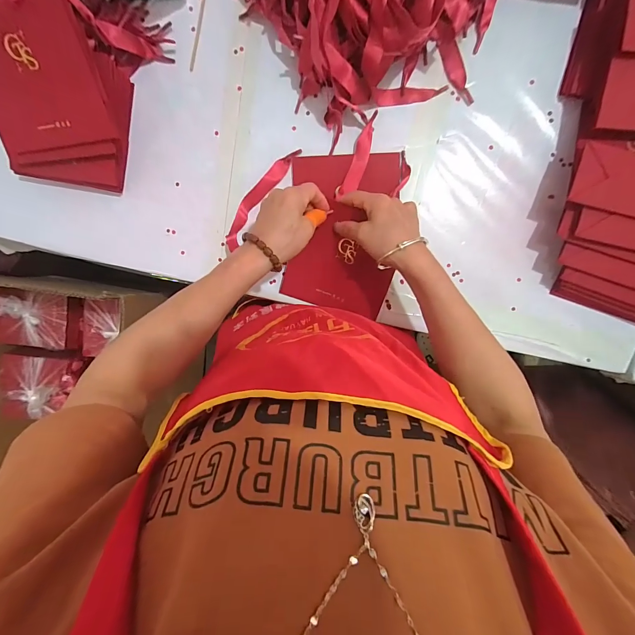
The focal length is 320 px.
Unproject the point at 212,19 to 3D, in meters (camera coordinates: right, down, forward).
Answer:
(-0.131, -0.373, 0.399)

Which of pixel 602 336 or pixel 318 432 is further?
pixel 602 336

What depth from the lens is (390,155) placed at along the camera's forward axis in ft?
1.356

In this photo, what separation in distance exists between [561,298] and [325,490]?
1.428 feet

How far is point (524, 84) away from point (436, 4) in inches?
6.52

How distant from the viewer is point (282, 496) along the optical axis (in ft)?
0.492

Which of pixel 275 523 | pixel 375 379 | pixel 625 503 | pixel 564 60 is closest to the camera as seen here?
pixel 275 523

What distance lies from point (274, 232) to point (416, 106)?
0.258 metres

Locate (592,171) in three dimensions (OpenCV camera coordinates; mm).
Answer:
(312, -166, 361)

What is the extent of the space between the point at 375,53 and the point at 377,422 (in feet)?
1.227

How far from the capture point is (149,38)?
39.8 centimetres

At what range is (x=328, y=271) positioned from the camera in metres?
0.430

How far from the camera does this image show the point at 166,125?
42.1 centimetres

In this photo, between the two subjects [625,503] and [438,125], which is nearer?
[438,125]

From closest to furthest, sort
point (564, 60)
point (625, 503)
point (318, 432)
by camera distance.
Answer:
point (318, 432), point (564, 60), point (625, 503)

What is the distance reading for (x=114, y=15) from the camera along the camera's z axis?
1.256ft

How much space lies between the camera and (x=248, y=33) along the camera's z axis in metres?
0.399

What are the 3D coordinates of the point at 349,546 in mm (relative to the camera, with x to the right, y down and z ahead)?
(14, 103, 143)

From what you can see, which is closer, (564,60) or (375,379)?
(375,379)

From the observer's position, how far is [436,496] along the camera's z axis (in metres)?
0.156

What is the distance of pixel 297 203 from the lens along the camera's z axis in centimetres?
32.8

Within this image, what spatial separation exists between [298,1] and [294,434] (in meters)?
0.448

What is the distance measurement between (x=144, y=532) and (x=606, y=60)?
22.94 inches
